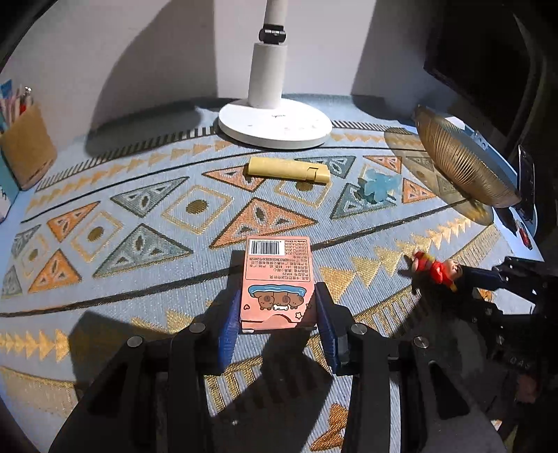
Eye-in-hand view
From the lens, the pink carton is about 11.4 cm away.
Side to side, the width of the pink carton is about 3.9 cm.
